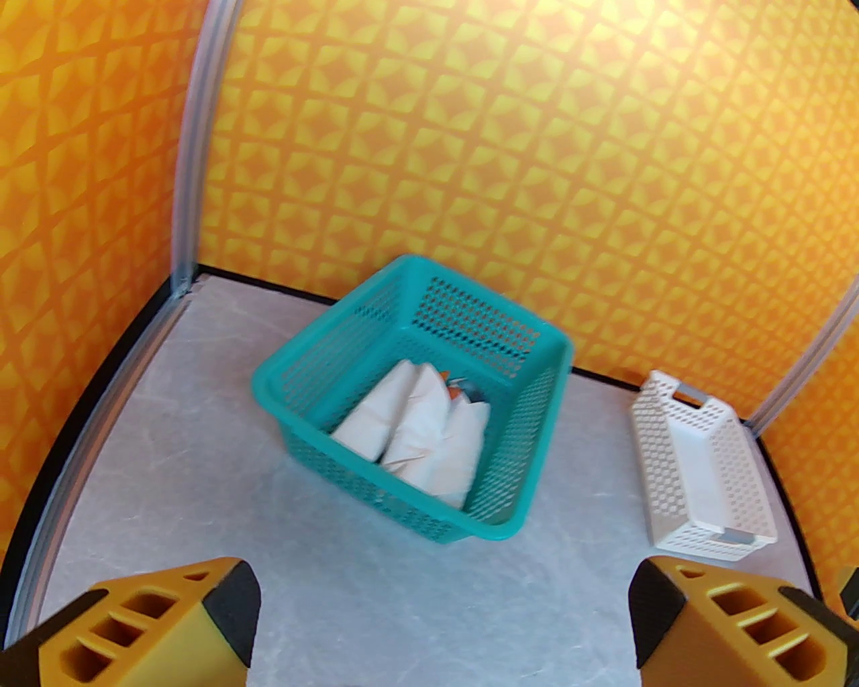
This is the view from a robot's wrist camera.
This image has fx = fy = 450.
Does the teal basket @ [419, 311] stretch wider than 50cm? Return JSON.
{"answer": false}
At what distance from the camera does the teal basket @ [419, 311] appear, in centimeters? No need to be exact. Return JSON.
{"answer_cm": 65}
